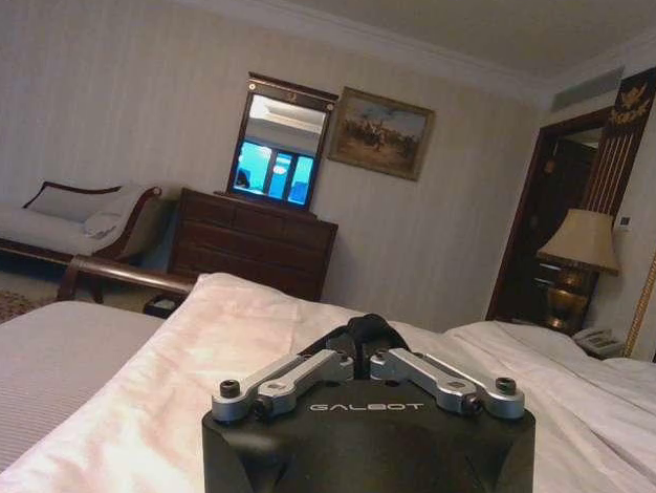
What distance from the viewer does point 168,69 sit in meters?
3.189

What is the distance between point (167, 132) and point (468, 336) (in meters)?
2.739

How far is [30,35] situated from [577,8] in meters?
3.737

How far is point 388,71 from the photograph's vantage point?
332.7 centimetres

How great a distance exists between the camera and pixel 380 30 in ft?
10.642

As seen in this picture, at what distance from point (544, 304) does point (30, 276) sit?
12.103 ft

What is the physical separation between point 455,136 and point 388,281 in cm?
133.3

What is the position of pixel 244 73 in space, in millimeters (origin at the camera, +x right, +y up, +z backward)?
(-653, 1351, -3239)

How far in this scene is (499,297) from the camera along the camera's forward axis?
3448 millimetres

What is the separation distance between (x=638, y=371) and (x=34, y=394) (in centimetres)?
196.3

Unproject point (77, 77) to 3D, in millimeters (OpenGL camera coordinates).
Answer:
(-1905, 1286, -3138)

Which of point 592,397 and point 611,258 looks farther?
point 611,258

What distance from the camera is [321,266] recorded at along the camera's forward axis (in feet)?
9.825

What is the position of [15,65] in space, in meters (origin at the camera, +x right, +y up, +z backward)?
(-2.331, 1.348, -3.091)

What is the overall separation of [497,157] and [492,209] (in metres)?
0.434

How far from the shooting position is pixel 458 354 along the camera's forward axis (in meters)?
1.381

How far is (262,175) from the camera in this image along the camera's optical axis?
130.62 inches

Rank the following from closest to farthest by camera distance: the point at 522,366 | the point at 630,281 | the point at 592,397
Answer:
1. the point at 592,397
2. the point at 522,366
3. the point at 630,281

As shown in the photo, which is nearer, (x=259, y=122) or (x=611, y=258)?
(x=611, y=258)

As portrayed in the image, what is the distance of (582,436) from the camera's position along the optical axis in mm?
909

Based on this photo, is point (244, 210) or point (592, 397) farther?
point (244, 210)

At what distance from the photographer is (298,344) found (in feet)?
3.357

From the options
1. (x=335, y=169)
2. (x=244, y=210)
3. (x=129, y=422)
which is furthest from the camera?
(x=335, y=169)
